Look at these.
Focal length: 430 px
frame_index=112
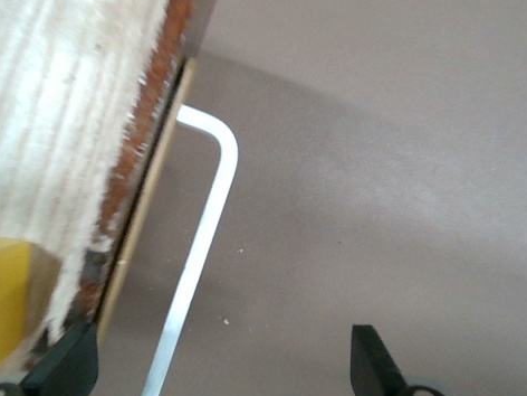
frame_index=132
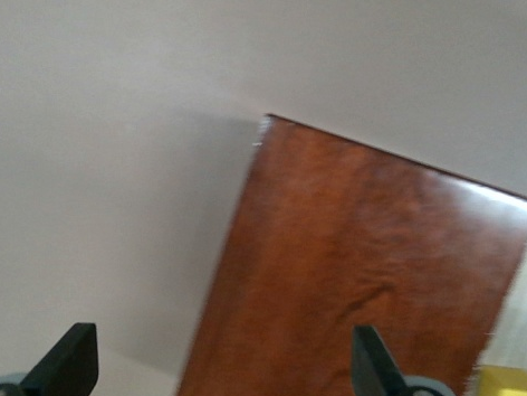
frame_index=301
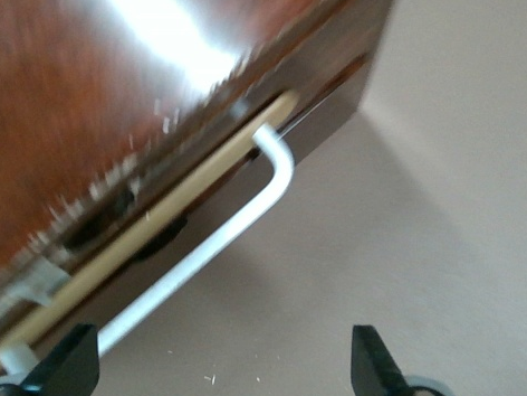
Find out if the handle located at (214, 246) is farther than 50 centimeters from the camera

no

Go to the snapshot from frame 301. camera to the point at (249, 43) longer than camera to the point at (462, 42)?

no

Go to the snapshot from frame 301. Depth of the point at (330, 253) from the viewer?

~34.8 centimeters

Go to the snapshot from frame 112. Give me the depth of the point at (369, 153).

~34.2 centimeters

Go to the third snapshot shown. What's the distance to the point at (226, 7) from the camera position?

~15.8 centimeters

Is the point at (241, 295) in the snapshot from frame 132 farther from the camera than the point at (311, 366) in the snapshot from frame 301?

yes

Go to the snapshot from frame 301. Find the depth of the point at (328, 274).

~34.6 centimeters

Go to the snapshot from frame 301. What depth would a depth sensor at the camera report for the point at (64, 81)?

~16.0 centimeters

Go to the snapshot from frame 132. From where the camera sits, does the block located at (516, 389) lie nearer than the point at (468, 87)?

yes

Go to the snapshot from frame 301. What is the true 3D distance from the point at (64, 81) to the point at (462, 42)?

~32.9 centimeters

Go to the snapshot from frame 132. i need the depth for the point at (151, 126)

~62.7 centimeters

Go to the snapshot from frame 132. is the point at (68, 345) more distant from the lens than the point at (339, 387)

no

